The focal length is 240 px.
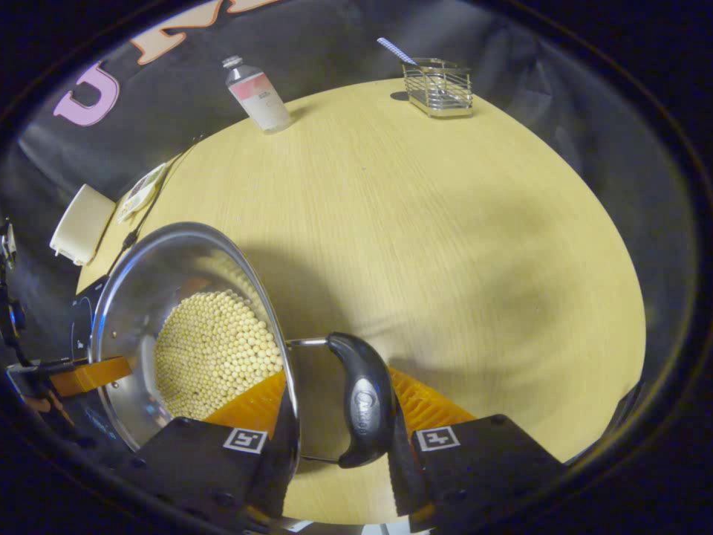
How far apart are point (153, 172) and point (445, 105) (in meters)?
0.645

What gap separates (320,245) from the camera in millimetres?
204

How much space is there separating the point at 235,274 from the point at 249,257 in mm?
62

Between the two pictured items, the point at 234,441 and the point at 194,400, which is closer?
the point at 234,441

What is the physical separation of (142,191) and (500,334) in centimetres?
68.2

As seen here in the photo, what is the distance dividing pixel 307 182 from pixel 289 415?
24.4cm

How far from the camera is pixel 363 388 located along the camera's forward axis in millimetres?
86

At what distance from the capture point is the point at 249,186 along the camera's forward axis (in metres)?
0.271

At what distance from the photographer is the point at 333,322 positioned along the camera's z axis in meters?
0.170

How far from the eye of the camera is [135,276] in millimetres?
159

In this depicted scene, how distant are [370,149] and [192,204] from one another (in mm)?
273

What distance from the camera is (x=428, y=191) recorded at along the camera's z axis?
20.5 cm

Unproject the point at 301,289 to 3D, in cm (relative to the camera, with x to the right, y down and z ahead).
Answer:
(-4.4, 2.0, 18.8)

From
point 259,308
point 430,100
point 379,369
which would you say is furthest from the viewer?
point 430,100

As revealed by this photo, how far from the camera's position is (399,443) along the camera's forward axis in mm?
64

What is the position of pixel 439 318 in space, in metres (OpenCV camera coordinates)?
(0.058, 0.039, 0.155)

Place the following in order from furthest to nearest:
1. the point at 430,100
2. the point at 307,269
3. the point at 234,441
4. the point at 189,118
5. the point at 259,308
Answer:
the point at 189,118 → the point at 430,100 → the point at 307,269 → the point at 259,308 → the point at 234,441

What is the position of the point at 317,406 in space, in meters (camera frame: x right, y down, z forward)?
(-0.025, 0.109, 0.138)

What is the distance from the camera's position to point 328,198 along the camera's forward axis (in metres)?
0.227

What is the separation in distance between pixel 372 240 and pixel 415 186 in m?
0.077

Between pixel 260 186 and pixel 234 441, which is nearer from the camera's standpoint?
pixel 234 441

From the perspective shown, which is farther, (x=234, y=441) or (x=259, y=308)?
(x=259, y=308)

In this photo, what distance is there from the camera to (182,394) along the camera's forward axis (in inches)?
6.00
